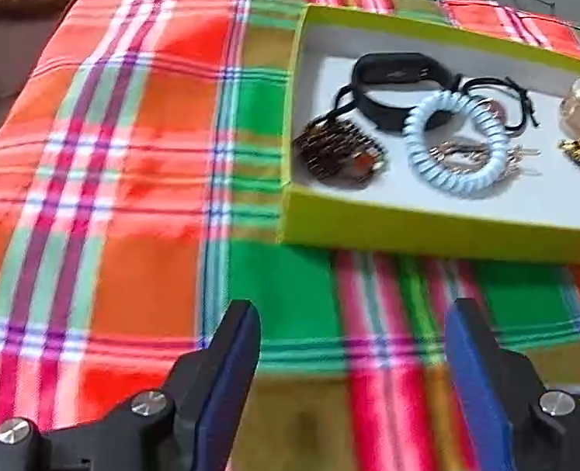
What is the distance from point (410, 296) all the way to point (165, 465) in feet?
0.450

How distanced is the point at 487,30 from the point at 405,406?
29.6 cm

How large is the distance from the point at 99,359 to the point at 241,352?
79 mm

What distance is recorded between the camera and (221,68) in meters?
0.260

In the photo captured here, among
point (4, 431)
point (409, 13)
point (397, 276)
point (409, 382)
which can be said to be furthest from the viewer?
point (409, 13)

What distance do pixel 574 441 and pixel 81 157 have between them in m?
0.219

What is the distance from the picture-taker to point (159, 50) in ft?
0.836

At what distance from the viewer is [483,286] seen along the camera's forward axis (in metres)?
0.196

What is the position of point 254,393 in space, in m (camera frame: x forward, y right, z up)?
(0.160, -0.013, -0.055)

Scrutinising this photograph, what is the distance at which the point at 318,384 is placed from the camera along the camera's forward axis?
16.5 centimetres

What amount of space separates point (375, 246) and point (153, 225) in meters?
0.093

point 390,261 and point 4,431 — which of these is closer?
point 4,431

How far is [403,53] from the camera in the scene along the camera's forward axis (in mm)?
259

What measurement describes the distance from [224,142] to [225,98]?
34 mm

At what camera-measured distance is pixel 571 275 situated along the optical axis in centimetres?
20.2

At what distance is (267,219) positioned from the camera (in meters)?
0.205

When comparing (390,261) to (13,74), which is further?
(13,74)

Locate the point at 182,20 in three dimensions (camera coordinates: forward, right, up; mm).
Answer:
(275, -71, 133)

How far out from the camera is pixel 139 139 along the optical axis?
8.74 inches

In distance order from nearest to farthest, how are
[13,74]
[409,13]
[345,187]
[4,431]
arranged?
[4,431] → [345,187] → [409,13] → [13,74]

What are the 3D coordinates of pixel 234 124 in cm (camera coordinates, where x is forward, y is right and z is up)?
(23.5, -2.8, 5.5)

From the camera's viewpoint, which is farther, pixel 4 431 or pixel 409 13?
pixel 409 13

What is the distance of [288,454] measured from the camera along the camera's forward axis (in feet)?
0.490
